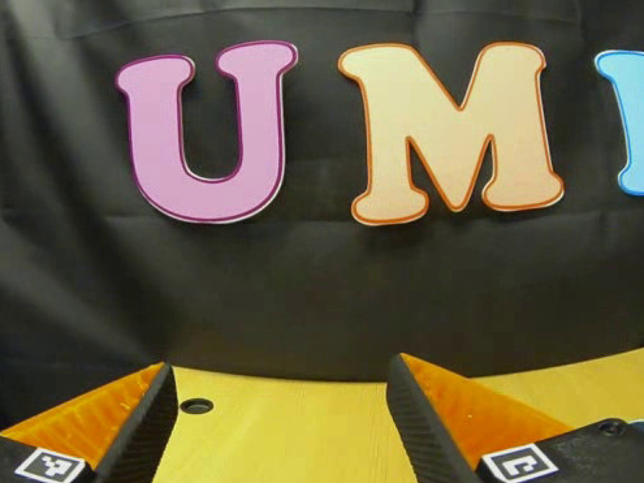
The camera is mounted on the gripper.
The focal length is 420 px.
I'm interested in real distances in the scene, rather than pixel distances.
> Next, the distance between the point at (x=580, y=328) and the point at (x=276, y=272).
approximately 54.8 centimetres
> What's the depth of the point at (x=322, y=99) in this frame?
approximately 57.1 centimetres
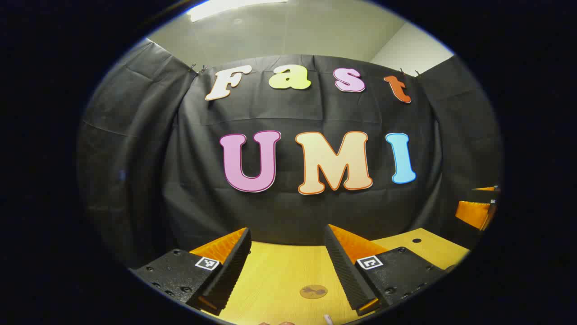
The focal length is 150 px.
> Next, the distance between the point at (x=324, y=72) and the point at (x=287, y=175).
approximately 72.3 centimetres
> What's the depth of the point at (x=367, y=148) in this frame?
approximately 59.8 centimetres
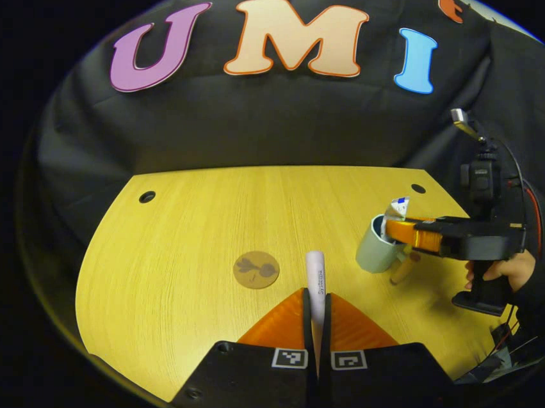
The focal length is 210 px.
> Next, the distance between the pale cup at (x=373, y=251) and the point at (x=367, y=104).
approximately 48.6 centimetres
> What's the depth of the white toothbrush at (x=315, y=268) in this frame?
approximately 13.6 centimetres
